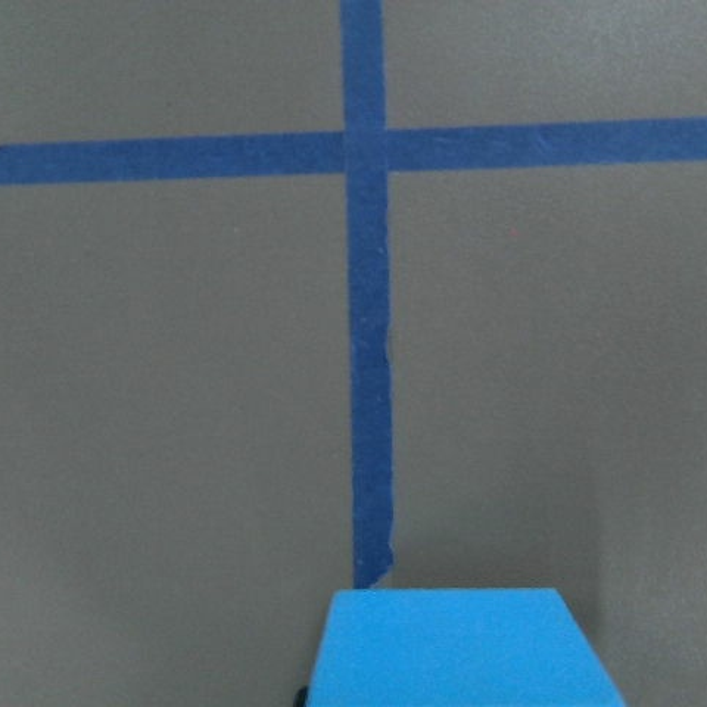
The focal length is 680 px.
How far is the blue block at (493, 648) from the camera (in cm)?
12.1
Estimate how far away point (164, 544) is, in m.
0.168
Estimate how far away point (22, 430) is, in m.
0.169
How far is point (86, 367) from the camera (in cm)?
16.8
